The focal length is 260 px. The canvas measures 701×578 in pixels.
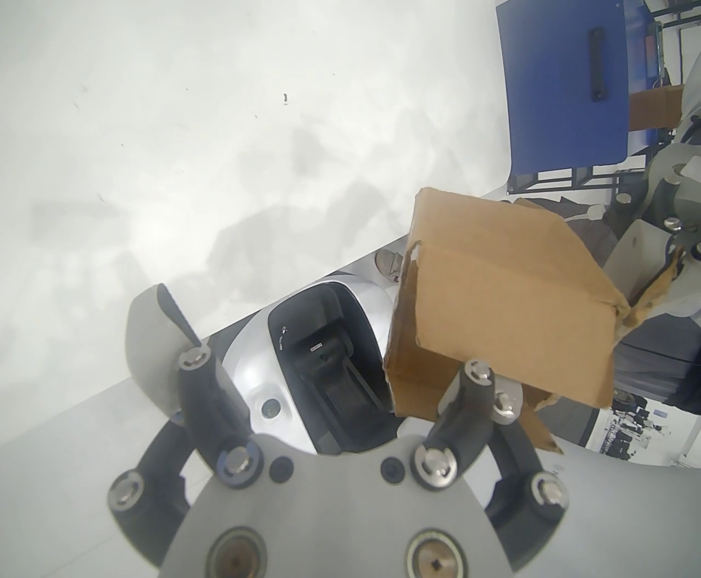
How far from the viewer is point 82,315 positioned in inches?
8.78

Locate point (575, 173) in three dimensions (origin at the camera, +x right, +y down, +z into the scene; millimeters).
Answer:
(1400, -687, 1469)

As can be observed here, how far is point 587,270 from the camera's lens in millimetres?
106

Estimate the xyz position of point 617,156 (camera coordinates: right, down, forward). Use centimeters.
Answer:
(58.7, -28.1, 50.3)

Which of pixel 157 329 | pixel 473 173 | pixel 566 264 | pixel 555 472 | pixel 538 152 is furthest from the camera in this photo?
pixel 538 152

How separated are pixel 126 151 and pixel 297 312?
0.57 metres

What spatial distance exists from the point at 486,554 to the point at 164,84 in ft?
1.16

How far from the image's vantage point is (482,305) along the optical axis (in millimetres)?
100

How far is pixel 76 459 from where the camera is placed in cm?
82.3

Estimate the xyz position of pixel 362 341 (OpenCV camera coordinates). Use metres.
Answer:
(0.070, 0.166, 0.836)

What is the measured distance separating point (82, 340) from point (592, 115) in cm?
91.7

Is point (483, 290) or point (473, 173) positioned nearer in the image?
point (483, 290)

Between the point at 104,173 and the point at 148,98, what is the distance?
7.8 centimetres

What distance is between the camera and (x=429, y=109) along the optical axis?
0.41 m

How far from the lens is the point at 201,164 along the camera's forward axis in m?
0.25

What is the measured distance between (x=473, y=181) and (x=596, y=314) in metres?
0.50

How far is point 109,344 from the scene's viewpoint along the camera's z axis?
9.38 inches

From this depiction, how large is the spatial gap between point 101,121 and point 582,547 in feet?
1.91

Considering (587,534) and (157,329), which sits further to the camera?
(587,534)

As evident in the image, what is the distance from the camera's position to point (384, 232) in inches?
15.83

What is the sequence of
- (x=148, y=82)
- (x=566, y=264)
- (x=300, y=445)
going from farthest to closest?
1. (x=300, y=445)
2. (x=148, y=82)
3. (x=566, y=264)

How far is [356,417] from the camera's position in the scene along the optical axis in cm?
78.7

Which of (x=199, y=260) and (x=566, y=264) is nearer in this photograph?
(x=566, y=264)
